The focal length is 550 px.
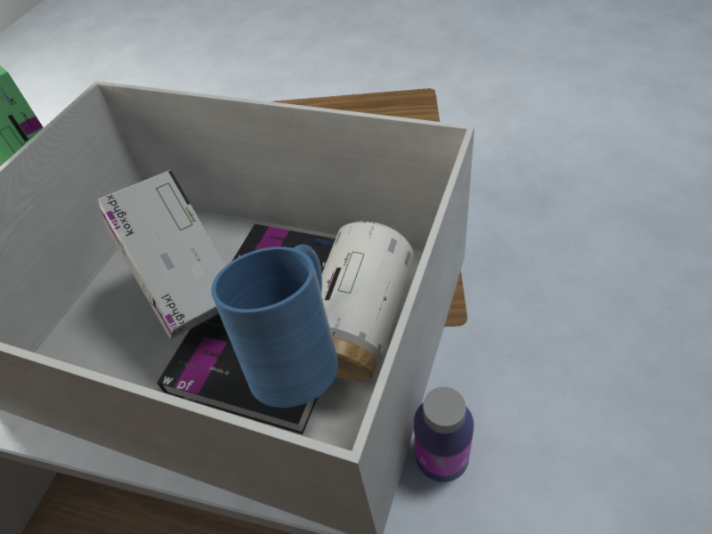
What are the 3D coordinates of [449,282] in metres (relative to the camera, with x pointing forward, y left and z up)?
(0.512, -0.088, -0.015)

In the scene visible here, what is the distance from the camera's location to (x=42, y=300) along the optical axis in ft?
1.841

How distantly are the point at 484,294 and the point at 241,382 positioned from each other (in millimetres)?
255

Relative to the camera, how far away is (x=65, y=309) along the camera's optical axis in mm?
592

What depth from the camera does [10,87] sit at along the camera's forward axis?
19.91 inches

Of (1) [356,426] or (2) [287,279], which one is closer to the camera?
(2) [287,279]

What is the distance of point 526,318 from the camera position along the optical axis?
1.755 ft

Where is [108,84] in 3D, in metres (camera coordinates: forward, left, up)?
(0.570, 0.258, 0.190)

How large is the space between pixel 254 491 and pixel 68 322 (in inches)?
11.95

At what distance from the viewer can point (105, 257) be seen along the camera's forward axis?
634 mm

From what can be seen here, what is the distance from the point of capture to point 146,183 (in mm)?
476

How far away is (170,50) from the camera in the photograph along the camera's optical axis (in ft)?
3.164

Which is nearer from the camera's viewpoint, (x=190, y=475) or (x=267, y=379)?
(x=267, y=379)

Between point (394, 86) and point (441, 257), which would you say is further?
point (394, 86)

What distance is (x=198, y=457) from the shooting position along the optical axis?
402 mm

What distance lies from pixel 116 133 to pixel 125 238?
211 millimetres

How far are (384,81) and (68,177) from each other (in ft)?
1.549
